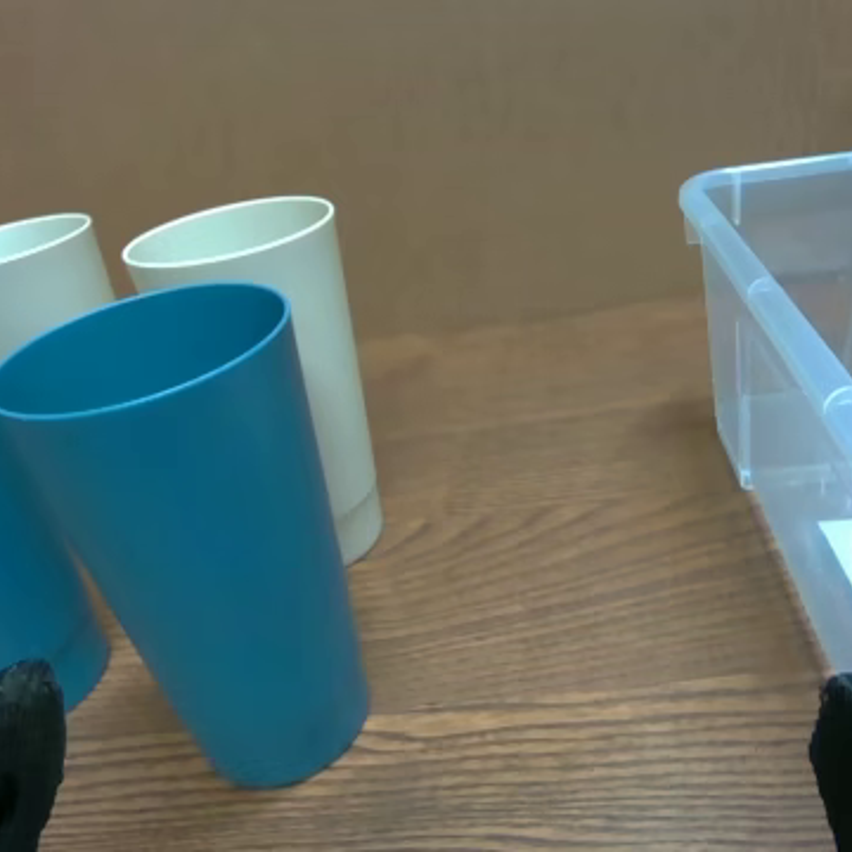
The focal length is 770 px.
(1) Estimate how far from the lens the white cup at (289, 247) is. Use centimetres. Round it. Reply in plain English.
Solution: The white cup at (289, 247) has a depth from the camera of 30 centimetres.
